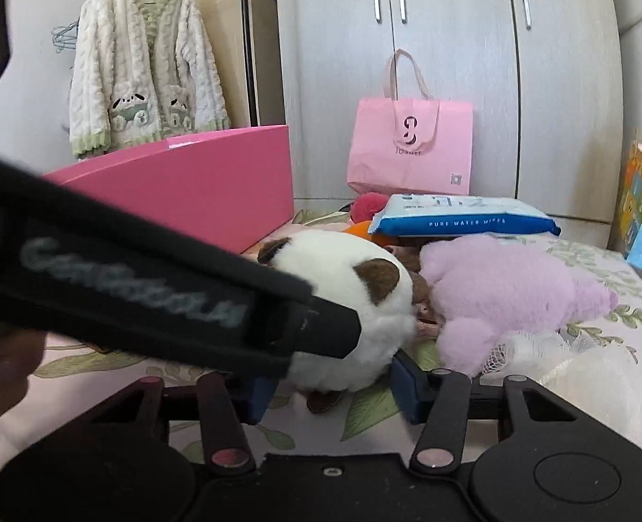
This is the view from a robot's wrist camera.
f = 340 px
Give me the depth of the surface at [444, 185]. (in cm) Roughly is fine. Answer: 79 centimetres
Work out how far the surface at [87, 165] is from the surface at [444, 185]. (in cm) Roughly is fine. Answer: 73 centimetres
What's the camera's distance to the surface at [595, 450] in cm? Roughly is fine. Answer: 4 centimetres
